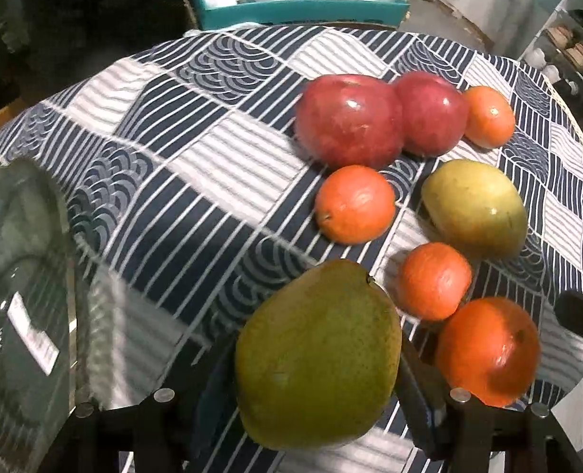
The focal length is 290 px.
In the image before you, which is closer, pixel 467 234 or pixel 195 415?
pixel 195 415

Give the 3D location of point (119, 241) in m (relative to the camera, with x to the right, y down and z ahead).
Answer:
(-0.101, 0.001, 0.151)

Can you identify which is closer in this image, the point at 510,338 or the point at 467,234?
the point at 510,338

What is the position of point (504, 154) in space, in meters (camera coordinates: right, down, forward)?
(0.225, -0.095, 0.244)

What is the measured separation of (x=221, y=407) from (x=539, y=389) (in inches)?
8.20

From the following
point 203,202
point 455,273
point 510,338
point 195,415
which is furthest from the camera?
point 203,202

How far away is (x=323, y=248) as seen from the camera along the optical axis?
0.587 ft

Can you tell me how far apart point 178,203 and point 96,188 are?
0.070 metres

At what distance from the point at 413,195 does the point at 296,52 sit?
0.545 ft

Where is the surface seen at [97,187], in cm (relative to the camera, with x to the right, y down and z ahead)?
(-13.5, -3.7, 16.9)

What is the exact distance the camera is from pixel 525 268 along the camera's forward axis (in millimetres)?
190

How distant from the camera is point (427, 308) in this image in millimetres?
143

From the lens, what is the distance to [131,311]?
13.6 centimetres

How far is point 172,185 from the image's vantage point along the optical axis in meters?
0.166

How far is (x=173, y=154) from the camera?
6.84 inches

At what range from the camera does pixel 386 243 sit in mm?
188

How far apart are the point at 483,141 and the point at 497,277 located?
0.127 m

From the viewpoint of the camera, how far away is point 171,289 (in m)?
0.144

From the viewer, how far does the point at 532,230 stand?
21.0 centimetres

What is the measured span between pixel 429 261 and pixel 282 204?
95mm

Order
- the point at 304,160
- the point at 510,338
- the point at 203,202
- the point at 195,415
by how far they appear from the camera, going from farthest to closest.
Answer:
the point at 304,160 → the point at 203,202 → the point at 510,338 → the point at 195,415

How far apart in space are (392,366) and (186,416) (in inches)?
2.61
